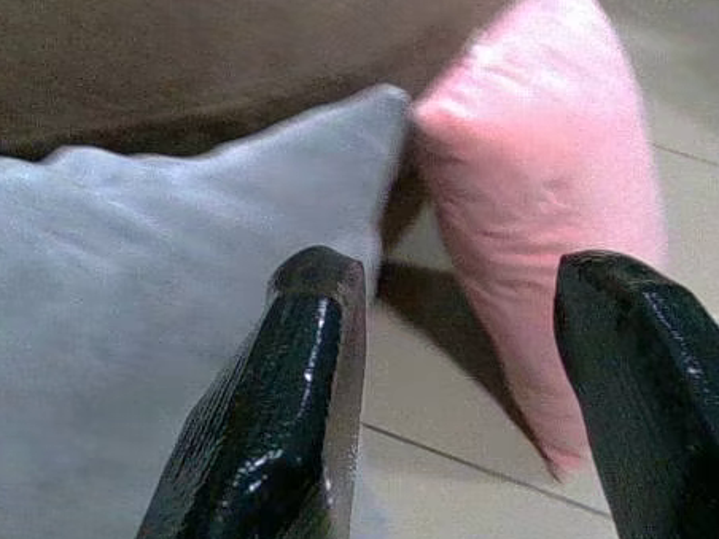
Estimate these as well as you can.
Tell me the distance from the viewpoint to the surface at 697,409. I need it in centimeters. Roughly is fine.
approx. 6 cm
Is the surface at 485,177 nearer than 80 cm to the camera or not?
yep
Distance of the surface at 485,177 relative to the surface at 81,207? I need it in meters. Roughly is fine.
approx. 0.26 m
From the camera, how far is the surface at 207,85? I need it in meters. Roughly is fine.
approx. 0.33 m
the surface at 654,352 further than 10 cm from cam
nope
